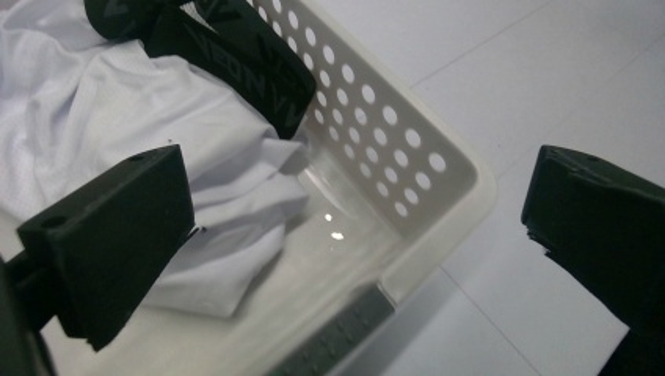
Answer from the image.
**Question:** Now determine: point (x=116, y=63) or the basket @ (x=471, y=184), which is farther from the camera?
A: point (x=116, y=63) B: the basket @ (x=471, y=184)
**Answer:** A

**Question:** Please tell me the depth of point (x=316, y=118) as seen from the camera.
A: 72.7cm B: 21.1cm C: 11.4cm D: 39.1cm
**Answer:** B

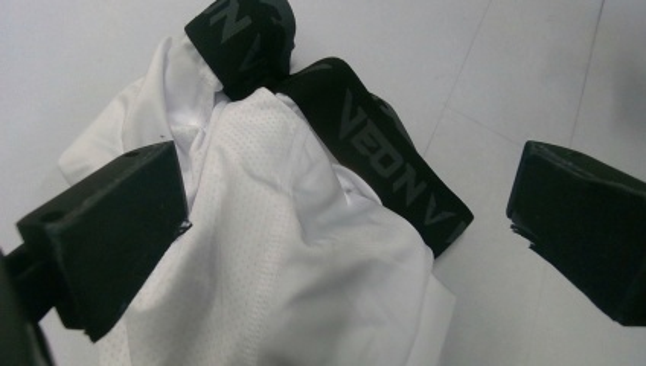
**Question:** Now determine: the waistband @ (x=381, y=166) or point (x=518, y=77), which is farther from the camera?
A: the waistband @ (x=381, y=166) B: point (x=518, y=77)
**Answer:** B

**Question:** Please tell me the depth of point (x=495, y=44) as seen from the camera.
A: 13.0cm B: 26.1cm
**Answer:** B

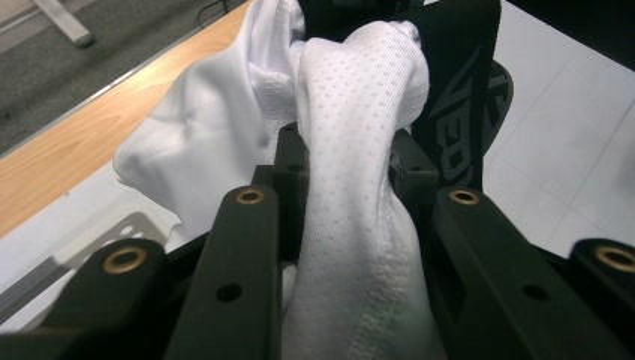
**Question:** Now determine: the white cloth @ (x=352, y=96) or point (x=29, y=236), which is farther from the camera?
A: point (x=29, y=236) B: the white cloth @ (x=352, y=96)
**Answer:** A

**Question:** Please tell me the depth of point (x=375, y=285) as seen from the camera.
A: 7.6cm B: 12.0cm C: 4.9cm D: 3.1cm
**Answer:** A

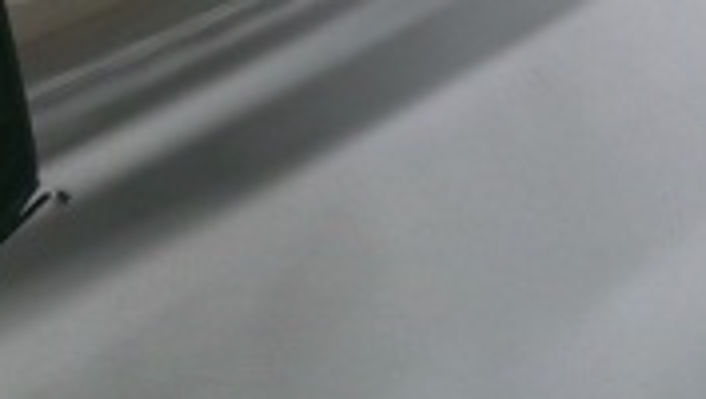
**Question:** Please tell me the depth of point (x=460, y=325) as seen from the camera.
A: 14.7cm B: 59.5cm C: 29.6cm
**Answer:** A

